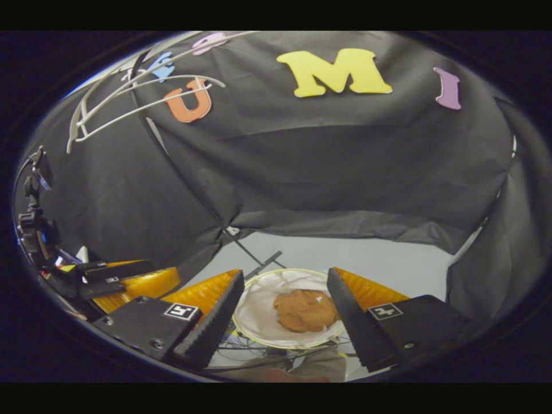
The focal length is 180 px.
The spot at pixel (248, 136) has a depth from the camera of 76.0 cm.
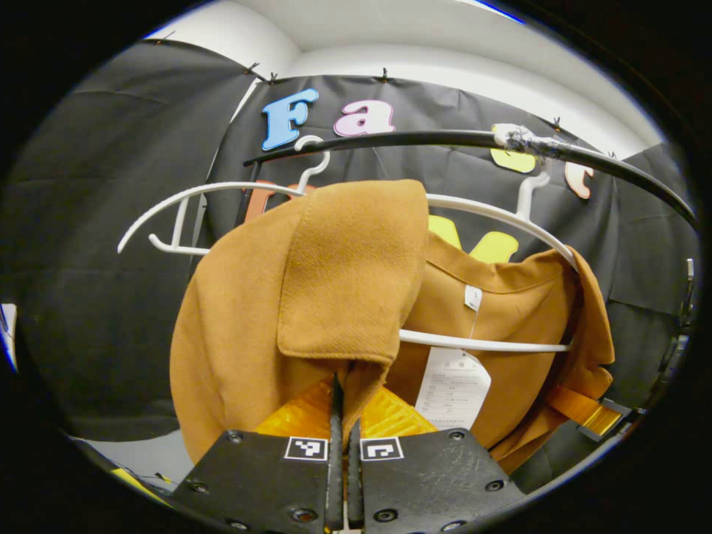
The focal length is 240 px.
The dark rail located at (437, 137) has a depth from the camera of 16.2 cm.
